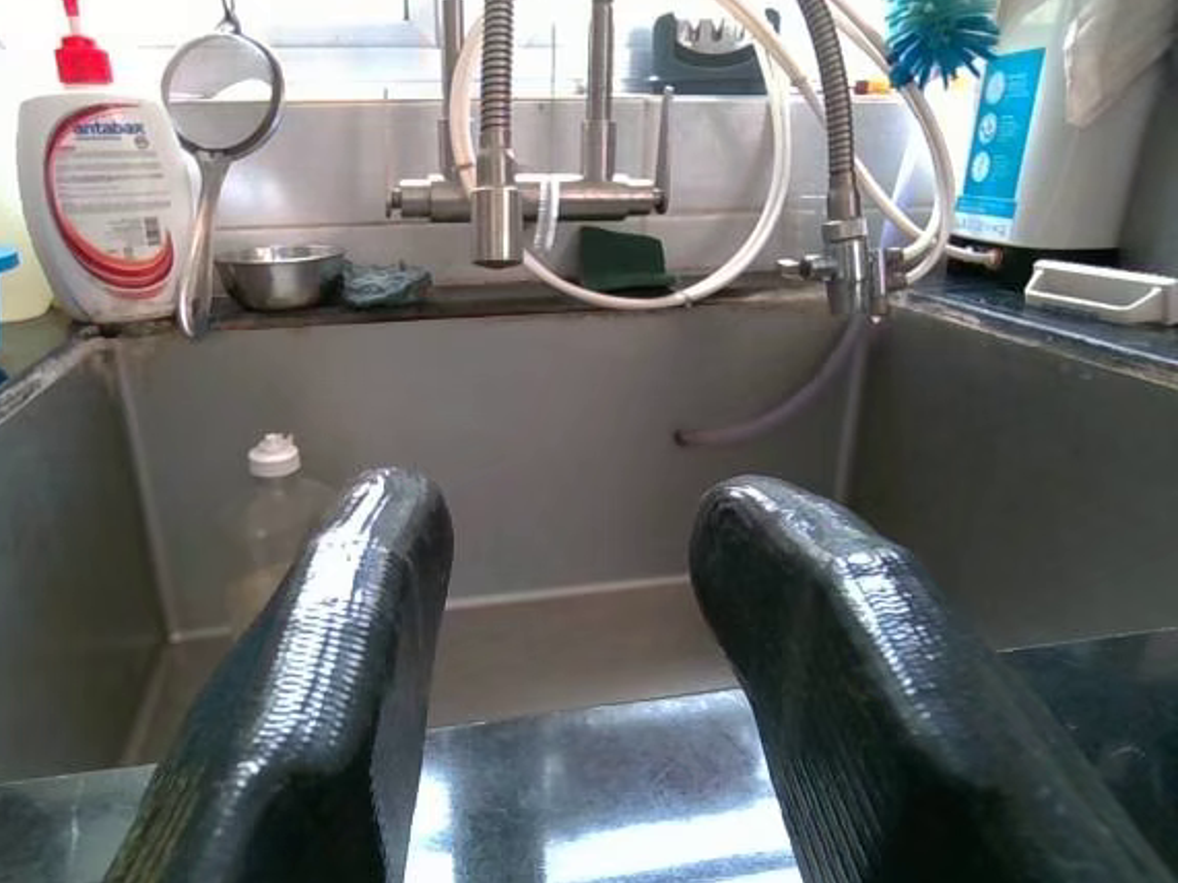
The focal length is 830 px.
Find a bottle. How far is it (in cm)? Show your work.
Location: (102, 172)
Edge pixels: (89, 38), (121, 321)
Size in the image = sqrt((121 - 89)**2 + (321 - 38)**2) = 285 px
Actual size ~ 16.0 cm
Depth = focal length * actual size / size in the image = 830 * 16.0 / 285 = 46.6 cm
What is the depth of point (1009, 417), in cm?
46.7
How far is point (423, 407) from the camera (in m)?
0.56
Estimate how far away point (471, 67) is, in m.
0.51
